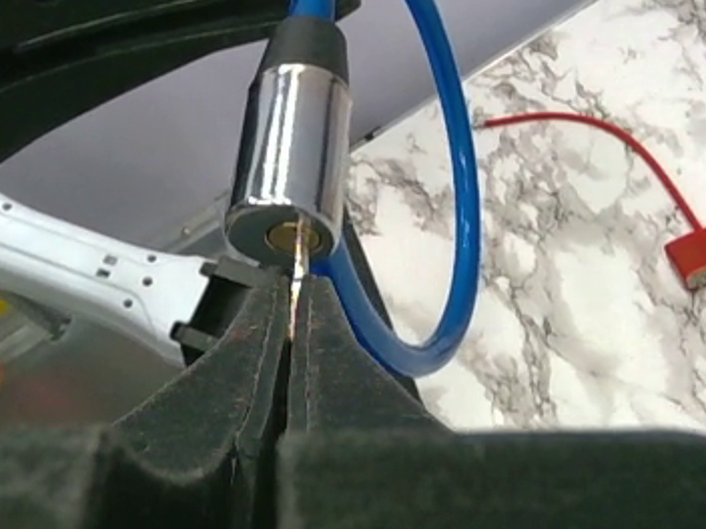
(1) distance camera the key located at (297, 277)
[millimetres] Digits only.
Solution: 146
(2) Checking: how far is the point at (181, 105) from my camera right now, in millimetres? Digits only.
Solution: 737
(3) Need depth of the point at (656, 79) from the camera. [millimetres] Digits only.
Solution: 623
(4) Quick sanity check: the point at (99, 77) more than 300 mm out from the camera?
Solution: nope
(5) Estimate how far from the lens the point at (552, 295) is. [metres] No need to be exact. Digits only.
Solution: 0.56
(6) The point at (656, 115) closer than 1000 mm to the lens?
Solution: yep
